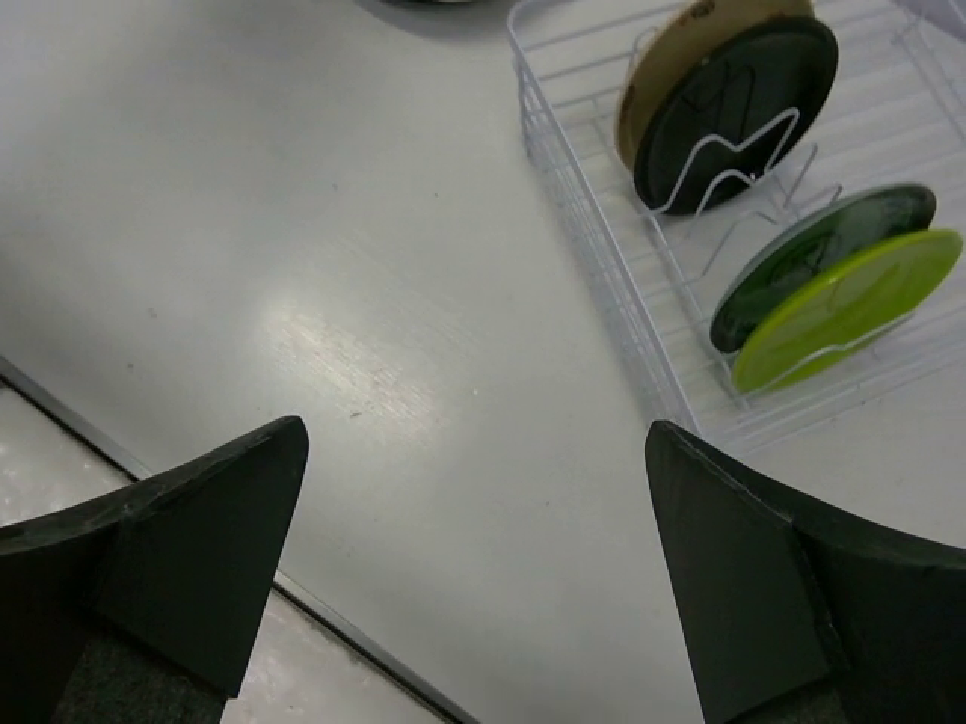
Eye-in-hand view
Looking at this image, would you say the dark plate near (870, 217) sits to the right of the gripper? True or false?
true
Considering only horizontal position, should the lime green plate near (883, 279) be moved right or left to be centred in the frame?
left
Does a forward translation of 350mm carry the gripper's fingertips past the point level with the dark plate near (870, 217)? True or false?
true
